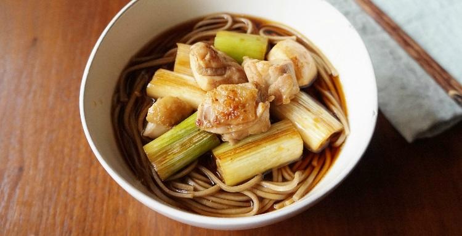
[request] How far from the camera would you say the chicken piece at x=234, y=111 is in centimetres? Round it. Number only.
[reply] 30
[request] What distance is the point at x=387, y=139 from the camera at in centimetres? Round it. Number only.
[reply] 36
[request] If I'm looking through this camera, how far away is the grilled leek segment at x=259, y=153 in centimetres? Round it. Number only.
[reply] 31
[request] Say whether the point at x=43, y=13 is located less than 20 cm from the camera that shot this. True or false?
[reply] false
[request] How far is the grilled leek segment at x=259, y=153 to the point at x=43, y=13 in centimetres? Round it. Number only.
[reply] 22
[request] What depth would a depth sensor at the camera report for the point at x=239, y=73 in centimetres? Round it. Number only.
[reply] 33
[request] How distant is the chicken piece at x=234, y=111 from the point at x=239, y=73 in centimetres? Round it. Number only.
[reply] 4
